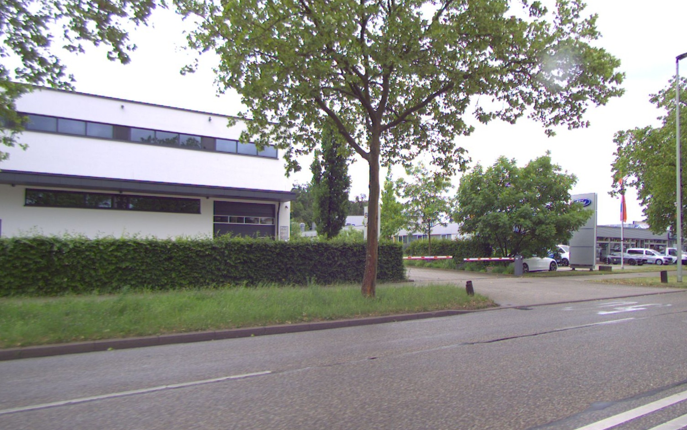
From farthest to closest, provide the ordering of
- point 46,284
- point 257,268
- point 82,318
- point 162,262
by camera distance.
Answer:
point 257,268, point 162,262, point 46,284, point 82,318

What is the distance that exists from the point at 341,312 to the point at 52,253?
8.42m

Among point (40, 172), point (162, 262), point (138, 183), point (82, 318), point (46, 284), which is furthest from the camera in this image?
point (138, 183)

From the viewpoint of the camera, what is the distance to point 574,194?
28.5 m

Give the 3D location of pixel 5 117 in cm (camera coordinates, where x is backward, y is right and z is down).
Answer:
(-1102, -802, -220)

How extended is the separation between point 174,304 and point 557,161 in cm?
2132

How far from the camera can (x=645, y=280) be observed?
19.9 meters

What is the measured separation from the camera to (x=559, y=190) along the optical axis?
78.9 ft

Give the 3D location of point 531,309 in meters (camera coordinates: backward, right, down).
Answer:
(-11.24, 4.79, 2.31)

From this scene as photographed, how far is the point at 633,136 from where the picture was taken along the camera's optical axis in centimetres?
2771

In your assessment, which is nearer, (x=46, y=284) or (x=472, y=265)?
(x=46, y=284)

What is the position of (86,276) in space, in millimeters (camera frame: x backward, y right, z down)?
(-12948, -7319, 1693)

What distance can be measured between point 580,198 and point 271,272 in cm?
2142

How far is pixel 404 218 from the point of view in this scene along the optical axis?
31351 mm

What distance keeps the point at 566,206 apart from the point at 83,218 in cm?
2730

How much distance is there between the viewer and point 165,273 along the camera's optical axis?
14.1 m

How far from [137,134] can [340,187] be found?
1433 centimetres

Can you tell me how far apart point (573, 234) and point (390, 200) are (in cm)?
1256

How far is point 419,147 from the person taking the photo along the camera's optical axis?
1487 cm

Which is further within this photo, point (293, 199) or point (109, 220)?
point (293, 199)

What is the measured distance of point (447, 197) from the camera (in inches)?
1212

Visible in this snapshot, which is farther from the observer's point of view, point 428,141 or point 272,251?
point 272,251

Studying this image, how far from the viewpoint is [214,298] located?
10.9 m
